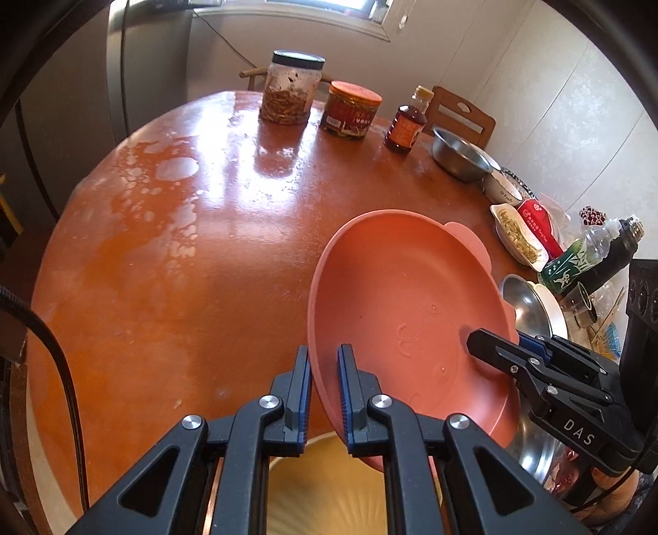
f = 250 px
How far away does the yellow plate at (329, 486) sit from the point where this was shot? Its depth is about 0.14 metres.
Please identify which of the round brown table at (185, 255) and the spot at pixel (476, 314) is nearest the camera. Looks like the spot at pixel (476, 314).
Please tell me the depth of the pink plate at (403, 313) as seen from the camera. The camera is 0.15 metres from the pink plate at (403, 313).
For this image, determine the depth of the spot at pixel (140, 446). I'd say 0.12 metres.
Depth reading at the spot at pixel (224, 259)? Maybe 0.22 metres.
Which of the two, the spot at pixel (323, 287) or the spot at pixel (156, 288), is further from the camera? The spot at pixel (156, 288) is more distant.
